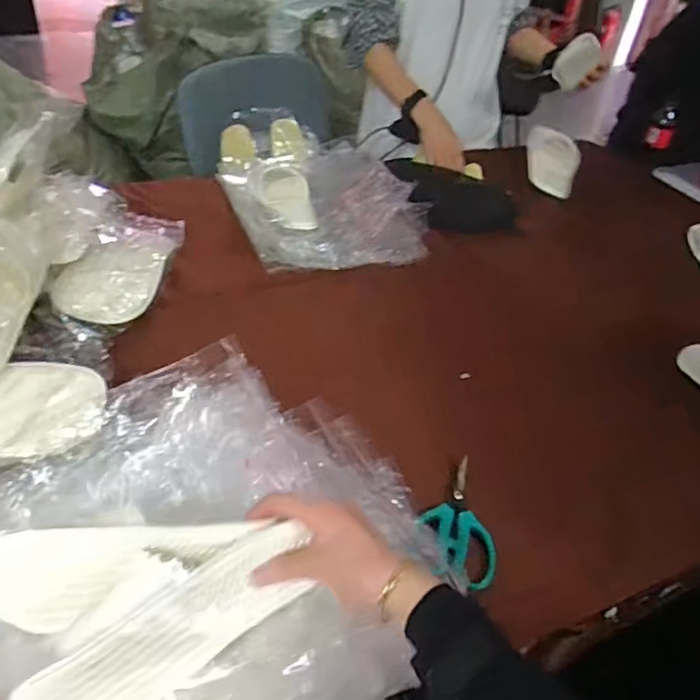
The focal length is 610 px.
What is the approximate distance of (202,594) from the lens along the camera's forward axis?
1.476ft

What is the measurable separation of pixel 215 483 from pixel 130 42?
2.070 metres

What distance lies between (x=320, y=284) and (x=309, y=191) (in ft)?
0.761

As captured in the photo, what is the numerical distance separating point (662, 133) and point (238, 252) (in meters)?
1.118

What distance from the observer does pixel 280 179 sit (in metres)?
1.112

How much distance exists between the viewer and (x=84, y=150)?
2024 mm

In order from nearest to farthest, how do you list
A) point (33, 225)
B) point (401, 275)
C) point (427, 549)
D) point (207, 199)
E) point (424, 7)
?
point (427, 549)
point (33, 225)
point (401, 275)
point (207, 199)
point (424, 7)

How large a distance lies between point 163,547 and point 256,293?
558 mm

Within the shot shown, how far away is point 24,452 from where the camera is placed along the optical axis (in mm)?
557

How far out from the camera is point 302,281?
3.196ft

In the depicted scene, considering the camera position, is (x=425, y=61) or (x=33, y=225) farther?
(x=425, y=61)

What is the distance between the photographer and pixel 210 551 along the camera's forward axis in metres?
0.479

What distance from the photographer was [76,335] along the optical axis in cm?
72.9

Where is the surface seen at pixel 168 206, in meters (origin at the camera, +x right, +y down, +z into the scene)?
(-0.316, -0.249, 1.063)

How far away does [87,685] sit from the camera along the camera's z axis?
0.410 meters

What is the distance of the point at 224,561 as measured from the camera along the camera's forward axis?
1.505 feet

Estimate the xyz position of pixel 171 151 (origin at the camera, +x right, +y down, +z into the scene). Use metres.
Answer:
(-0.615, -0.683, 2.107)

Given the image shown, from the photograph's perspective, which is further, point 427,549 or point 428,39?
point 428,39

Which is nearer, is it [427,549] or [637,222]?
[427,549]

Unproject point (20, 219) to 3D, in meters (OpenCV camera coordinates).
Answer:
(-0.423, -0.167, 0.784)

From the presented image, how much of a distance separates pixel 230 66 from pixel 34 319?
125.9cm

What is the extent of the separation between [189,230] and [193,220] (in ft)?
0.121

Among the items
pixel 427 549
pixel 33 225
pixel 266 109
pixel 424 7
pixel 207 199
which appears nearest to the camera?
pixel 427 549
